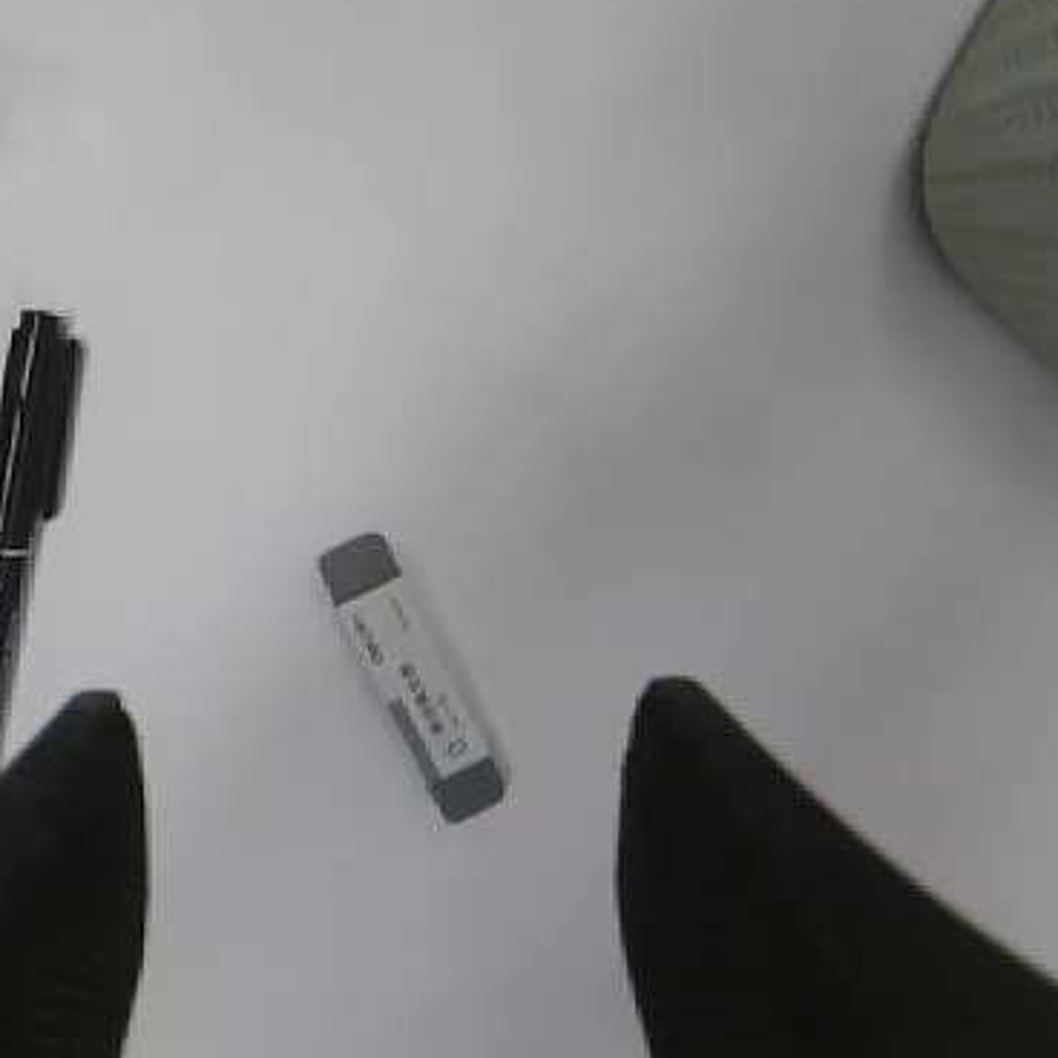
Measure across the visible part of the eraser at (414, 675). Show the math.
Physical span ≈ 6.6 cm
Opposite edges: (342, 544), (487, 809)
Span in the image = sqrt((487 - 342)^2 + (809 - 544)^2) = 302 px
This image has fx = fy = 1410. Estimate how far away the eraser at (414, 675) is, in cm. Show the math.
Depth = focal length * physical span / span in the image = 1410 * 6.6 / 302 = 30.8 cm
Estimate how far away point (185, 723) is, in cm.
30.7
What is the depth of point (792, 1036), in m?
0.081
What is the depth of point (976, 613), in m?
0.319
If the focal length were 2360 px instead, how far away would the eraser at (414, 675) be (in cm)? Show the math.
Depth = focal length * physical span / span in the image = 2360 * 6.6 / 302 = 51.6 cm
